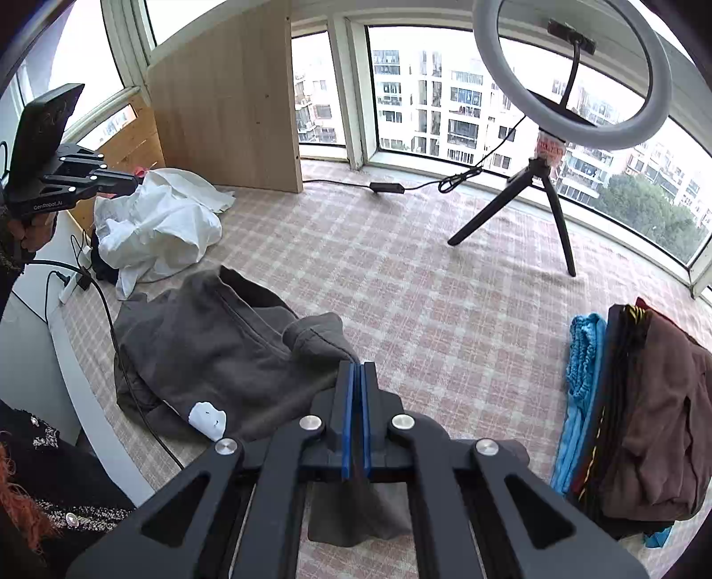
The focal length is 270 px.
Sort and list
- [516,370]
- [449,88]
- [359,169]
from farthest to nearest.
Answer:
[359,169]
[449,88]
[516,370]

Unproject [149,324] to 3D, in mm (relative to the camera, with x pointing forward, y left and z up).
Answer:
(278, 262, -33)

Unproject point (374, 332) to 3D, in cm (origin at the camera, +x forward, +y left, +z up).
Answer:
(32.7, -2.1, -4.0)

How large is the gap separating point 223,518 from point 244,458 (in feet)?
0.071

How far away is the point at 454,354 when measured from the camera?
0.981 ft

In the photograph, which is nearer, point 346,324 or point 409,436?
point 409,436

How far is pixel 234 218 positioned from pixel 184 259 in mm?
134

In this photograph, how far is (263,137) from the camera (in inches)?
17.11

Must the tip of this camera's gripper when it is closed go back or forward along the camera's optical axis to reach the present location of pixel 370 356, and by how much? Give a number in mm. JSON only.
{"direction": "forward", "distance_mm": 182}

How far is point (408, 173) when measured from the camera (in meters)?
0.510

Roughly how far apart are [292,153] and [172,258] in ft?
0.961

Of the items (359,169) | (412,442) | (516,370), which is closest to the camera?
(412,442)

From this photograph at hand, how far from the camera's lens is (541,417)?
0.784ft

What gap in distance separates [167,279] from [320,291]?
0.299m

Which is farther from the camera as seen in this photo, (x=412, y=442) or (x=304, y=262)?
(x=304, y=262)

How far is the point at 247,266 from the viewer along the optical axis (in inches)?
16.33

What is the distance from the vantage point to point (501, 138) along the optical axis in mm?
416

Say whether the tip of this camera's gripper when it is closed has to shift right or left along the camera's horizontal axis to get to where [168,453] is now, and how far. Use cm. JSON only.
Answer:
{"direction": "left", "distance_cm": 24.2}

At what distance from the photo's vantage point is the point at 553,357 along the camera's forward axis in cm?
27.6

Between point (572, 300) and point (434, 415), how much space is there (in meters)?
0.269

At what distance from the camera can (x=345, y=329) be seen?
0.333 metres

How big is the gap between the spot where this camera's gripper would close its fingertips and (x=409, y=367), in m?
0.183

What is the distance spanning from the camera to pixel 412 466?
63 mm

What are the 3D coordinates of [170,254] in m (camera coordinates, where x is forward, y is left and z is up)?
(0.412, 0.334, 0.079)

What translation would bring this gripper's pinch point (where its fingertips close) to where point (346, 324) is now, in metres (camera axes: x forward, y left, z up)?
(0.207, 0.013, 0.005)

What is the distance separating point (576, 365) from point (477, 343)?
0.439 ft

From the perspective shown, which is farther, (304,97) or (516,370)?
(304,97)
